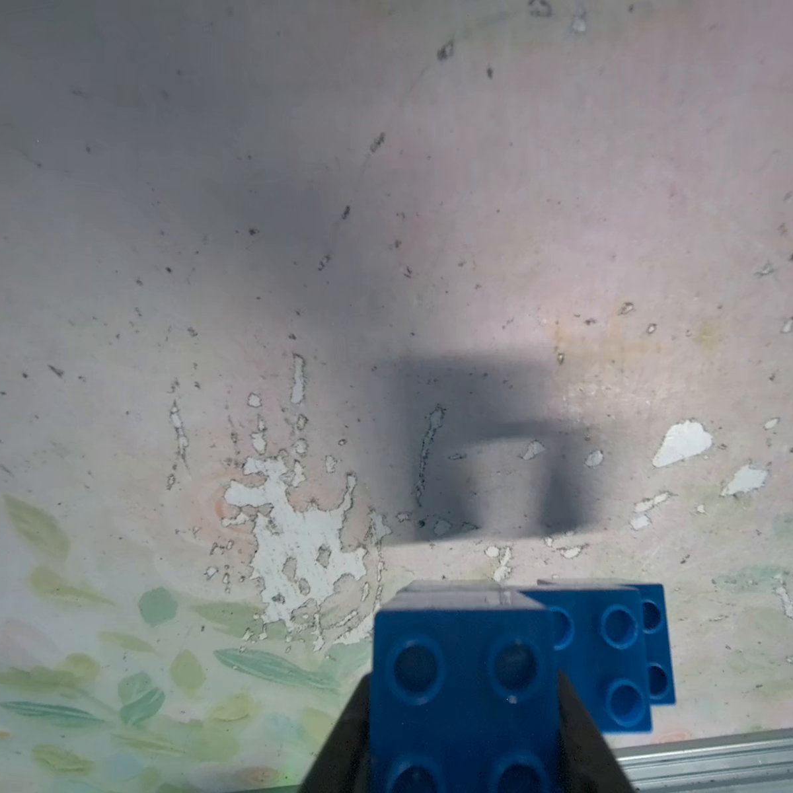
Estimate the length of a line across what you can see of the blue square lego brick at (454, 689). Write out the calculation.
Real span ≈ 3.0 cm
Edges: (370, 689), (556, 689)
Apparent span = 556 − 370 = 186 px
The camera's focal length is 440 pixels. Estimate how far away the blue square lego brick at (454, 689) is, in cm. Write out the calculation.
Distance = focal length × real span ÷ apparent span = 440 × 3.0 ÷ 186 = 7.1 cm
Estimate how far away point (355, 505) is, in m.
0.167
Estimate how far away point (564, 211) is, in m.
0.114
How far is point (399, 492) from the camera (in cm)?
16.5
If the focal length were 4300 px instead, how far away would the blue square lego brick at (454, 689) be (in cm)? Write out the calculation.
Distance = focal length × real span ÷ apparent span = 4300 × 3.0 ÷ 186 = 69.4 cm
